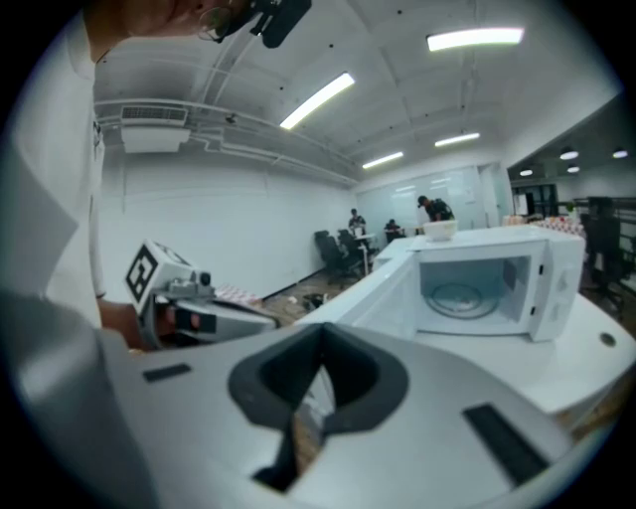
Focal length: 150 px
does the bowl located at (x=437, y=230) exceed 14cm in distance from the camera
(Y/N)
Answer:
Y
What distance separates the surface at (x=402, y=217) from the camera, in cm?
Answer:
about 469.2cm
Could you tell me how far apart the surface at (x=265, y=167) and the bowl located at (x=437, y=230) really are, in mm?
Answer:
about 3632mm
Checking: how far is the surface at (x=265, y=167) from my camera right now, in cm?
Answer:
about 303.6cm
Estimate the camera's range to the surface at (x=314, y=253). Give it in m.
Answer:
about 3.962m
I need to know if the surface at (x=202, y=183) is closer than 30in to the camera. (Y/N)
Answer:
N
